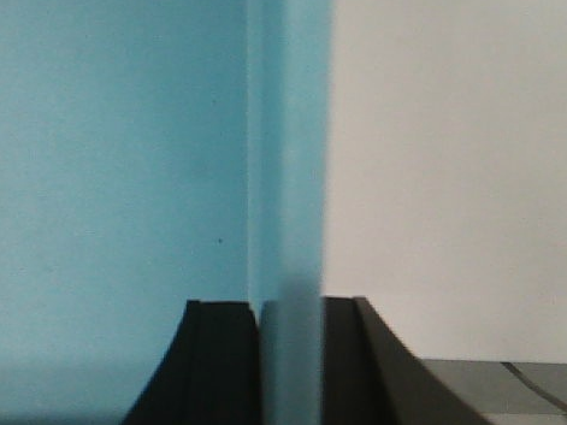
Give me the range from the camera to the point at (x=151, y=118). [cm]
about 20.9 centimetres
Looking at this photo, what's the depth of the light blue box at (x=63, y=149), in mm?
about 201 millimetres
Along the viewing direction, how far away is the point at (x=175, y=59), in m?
about 0.208 metres
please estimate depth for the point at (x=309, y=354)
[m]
about 0.079 metres
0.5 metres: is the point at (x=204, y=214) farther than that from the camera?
no
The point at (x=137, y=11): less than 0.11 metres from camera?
no
